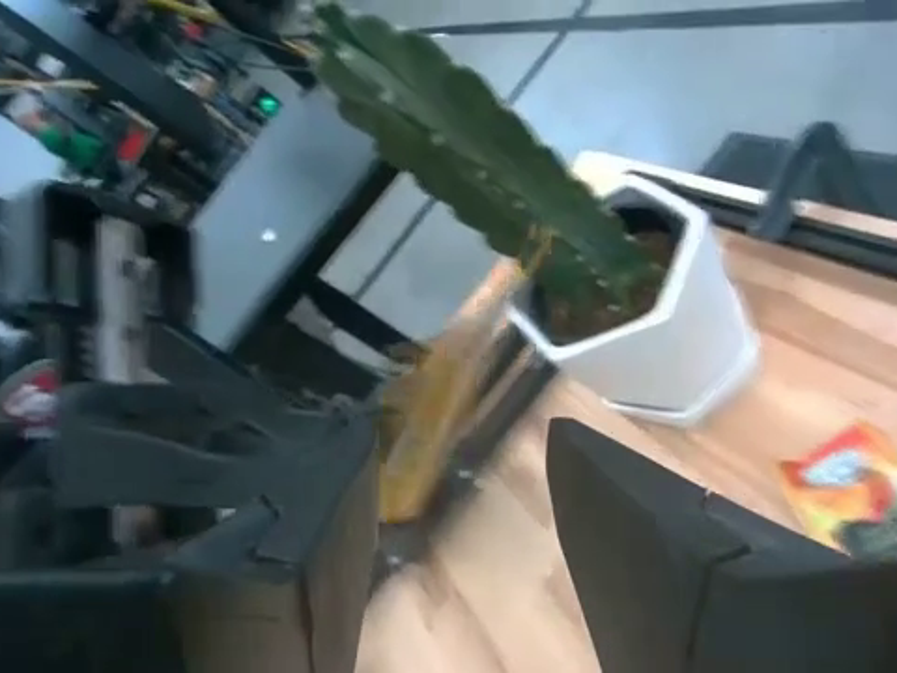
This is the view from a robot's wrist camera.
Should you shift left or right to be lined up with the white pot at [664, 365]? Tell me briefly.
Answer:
The answer is right.
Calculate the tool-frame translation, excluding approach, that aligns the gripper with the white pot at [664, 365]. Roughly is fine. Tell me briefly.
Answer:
Move 16 centimeters right and 10 centimeters down.
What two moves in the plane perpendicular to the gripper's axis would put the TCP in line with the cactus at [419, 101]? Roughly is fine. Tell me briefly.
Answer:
You'd move 1 centimeter left and 6 centimeters up.
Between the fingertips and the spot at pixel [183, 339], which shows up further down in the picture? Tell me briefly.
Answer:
The fingertips are further down in the picture.
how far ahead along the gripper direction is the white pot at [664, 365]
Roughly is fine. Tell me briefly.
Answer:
The white pot at [664, 365] is 27 centimeters ahead.
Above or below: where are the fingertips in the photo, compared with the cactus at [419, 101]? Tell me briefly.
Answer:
The fingertips appear below the cactus at [419, 101] in the photo.
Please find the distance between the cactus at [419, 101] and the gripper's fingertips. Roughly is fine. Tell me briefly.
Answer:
Something like 23 centimeters.
